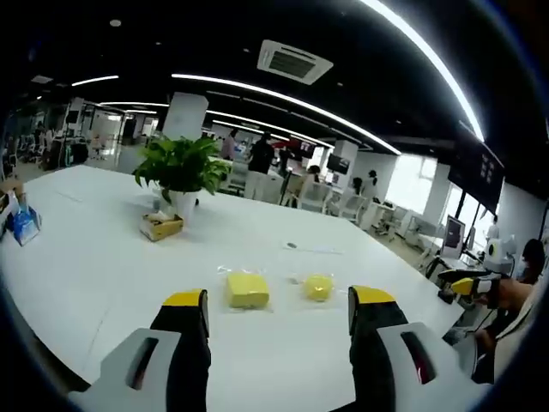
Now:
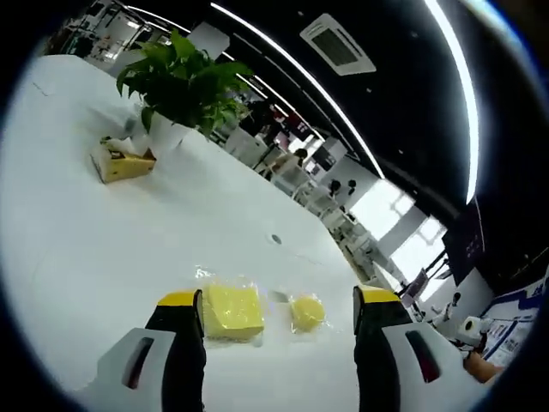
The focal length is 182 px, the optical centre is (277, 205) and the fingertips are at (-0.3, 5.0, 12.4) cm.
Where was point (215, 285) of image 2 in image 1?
[231, 272]
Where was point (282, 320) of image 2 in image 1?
[293, 295]
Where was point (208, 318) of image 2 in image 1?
[229, 293]
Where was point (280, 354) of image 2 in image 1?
[290, 317]
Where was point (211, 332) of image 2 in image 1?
[231, 301]
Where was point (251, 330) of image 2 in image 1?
[260, 295]
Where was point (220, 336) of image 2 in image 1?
[239, 306]
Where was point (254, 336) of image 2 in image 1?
[266, 305]
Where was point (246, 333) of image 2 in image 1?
[258, 300]
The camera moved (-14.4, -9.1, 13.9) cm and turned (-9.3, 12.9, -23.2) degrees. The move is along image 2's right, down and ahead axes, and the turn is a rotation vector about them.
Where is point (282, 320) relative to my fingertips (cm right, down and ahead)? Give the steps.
Same point in image 1: (293, 295)
Lens distortion: too large to triangulate
Depth ≈ 31.5 cm
Right of the camera ≈ 1.0 cm
Down from the camera ≈ 23.2 cm
Offset = (right, down, depth) − fingertips = (1.0, 23.2, 31.5) − (-0.3, 5.0, 12.4) = (1.3, 18.2, 19.1) cm
Between the fingers? no
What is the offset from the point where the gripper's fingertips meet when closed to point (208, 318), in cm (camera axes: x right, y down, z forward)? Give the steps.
Same point in image 1: (229, 293)
Lens distortion: too large to triangulate
Depth ≈ 20.0 cm
Right of the camera ≈ -9.4 cm
Down from the camera ≈ 15.4 cm
Offset = (right, down, depth) − fingertips = (-9.4, 15.4, 20.0) − (-0.3, 5.0, 12.4) = (-9.1, 10.4, 7.6) cm
Between the fingers? no
